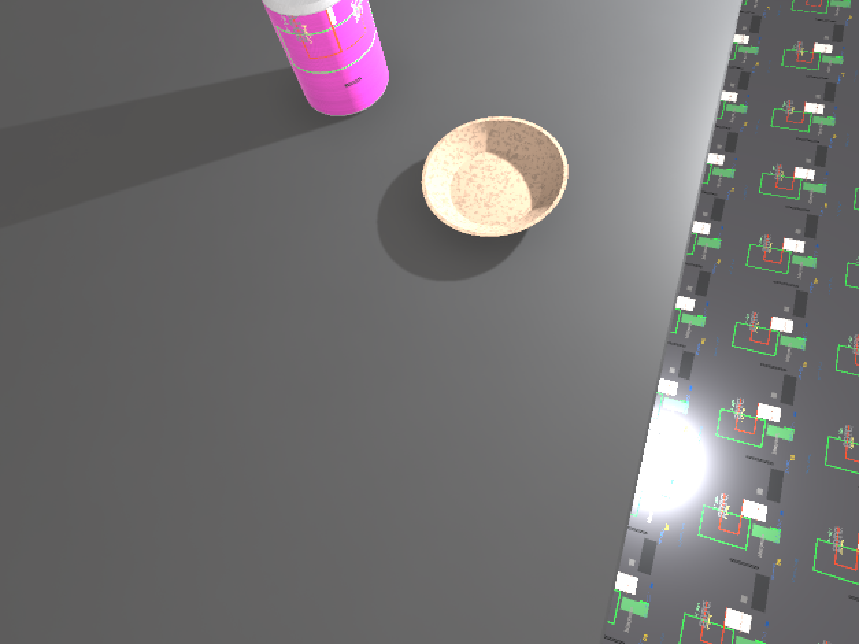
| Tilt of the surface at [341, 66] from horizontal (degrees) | 90 |
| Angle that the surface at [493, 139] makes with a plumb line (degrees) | 48 |
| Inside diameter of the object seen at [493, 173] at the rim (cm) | 10.2 |
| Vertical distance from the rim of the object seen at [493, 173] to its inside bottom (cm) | 1.6 |
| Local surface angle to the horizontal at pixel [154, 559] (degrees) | 0 |
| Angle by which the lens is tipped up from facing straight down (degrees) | 26 |
